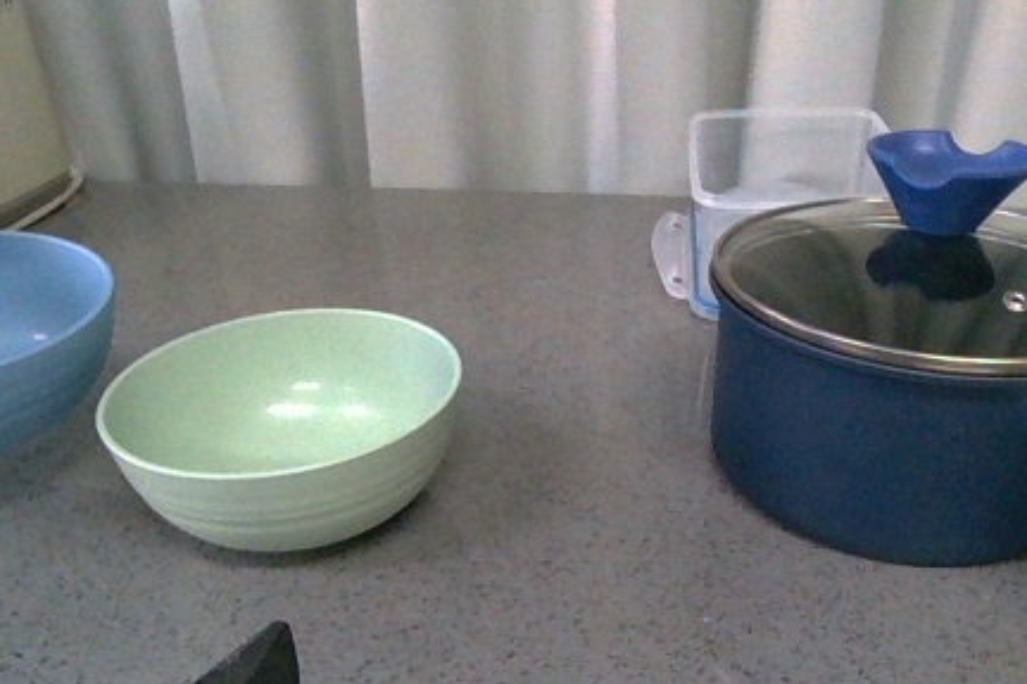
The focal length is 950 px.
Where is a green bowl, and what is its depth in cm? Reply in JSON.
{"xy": [281, 431], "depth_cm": 41.8}
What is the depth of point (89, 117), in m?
0.777
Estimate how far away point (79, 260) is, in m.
0.415
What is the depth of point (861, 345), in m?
0.318
